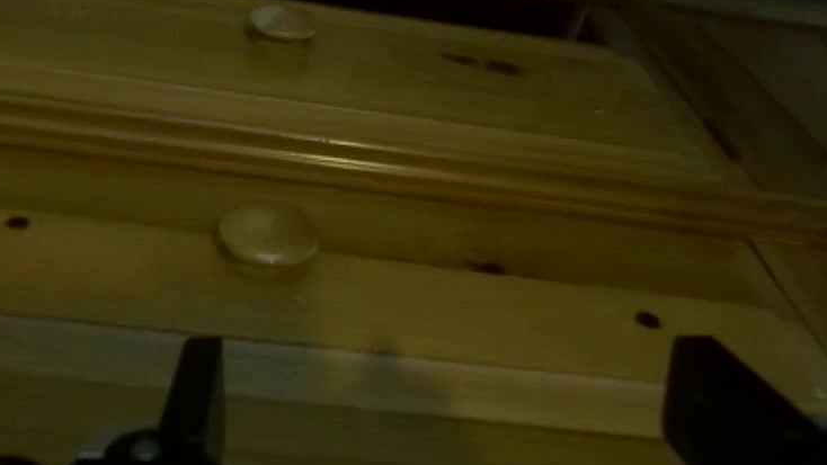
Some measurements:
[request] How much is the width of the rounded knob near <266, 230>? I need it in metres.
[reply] 0.045 m wide.
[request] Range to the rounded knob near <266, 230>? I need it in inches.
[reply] Maybe 14.5 in.
